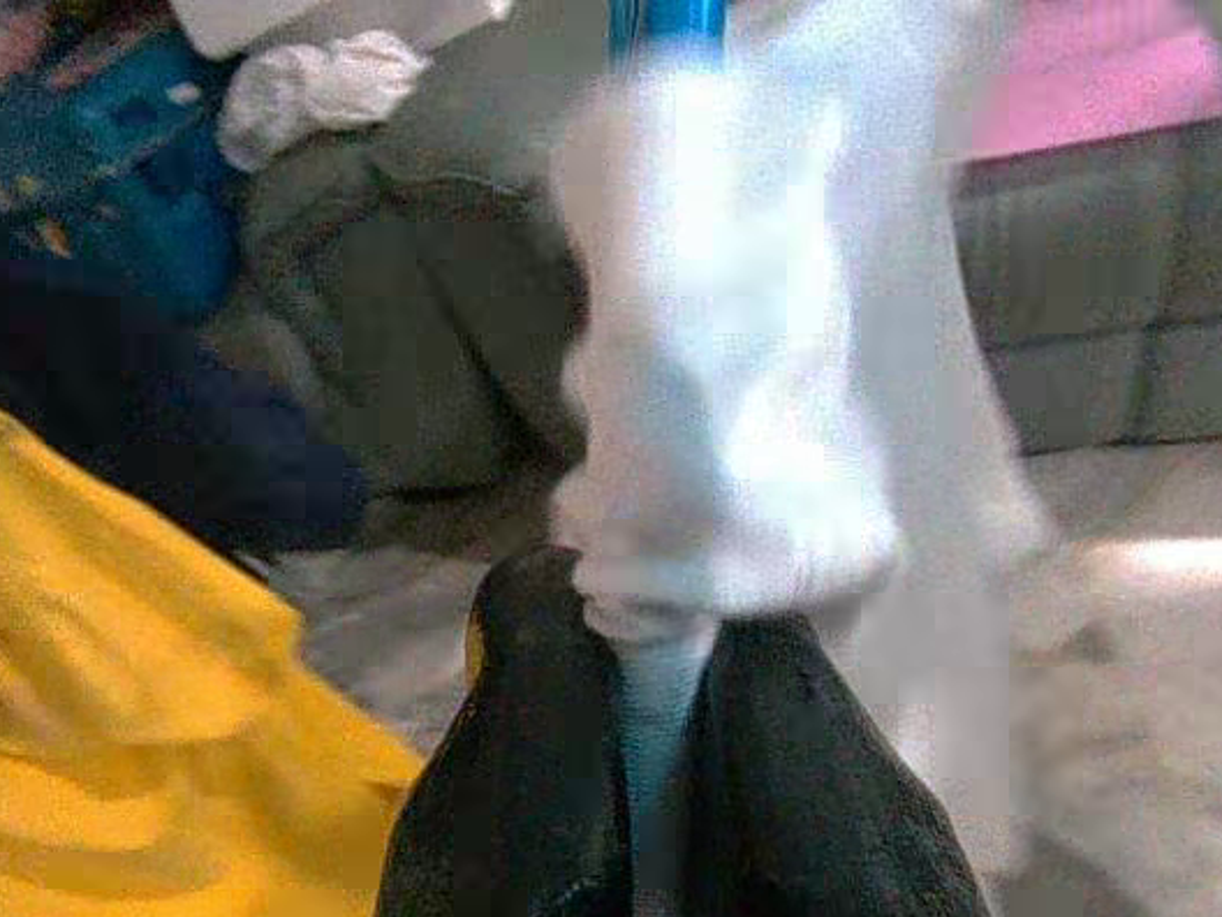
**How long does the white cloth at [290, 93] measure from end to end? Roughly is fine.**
~240 millimetres.

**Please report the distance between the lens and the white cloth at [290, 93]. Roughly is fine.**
~997 millimetres.

